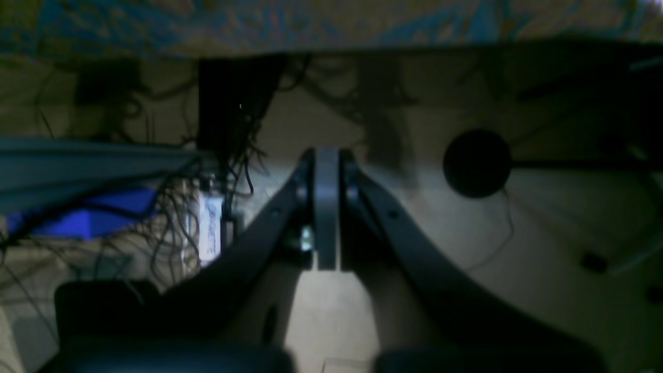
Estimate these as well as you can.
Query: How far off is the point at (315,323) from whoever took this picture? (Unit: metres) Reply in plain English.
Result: The point at (315,323) appears at a camera distance of 0.49 metres.
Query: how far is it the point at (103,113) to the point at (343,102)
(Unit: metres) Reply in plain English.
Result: The segment joining the point at (103,113) and the point at (343,102) has a length of 0.36 metres.
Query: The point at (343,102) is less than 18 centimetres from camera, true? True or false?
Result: false
